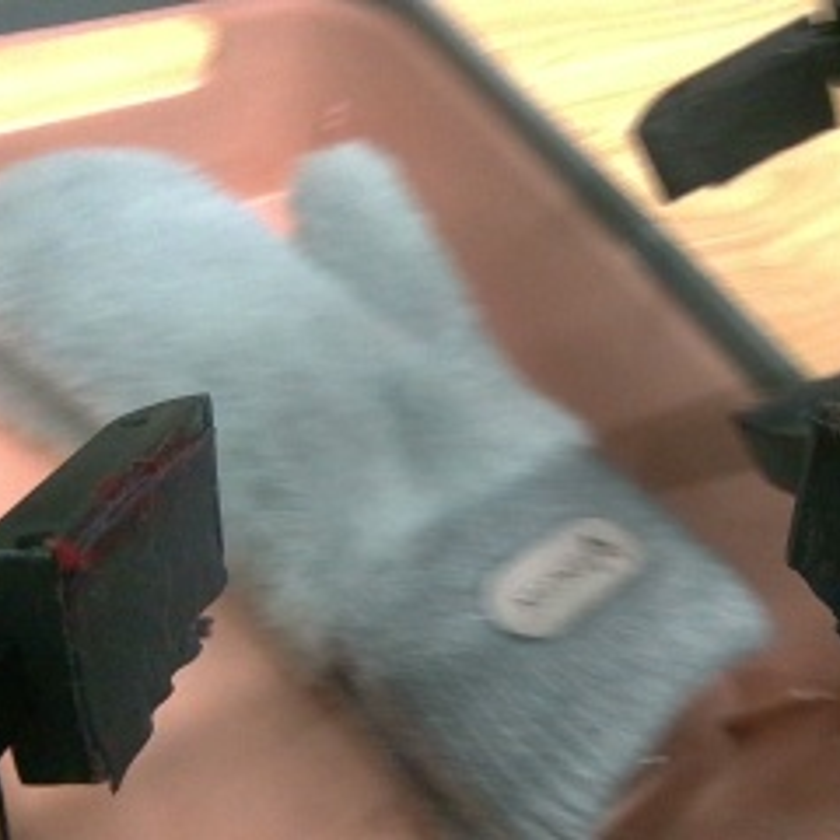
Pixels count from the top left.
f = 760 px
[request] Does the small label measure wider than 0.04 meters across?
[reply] no
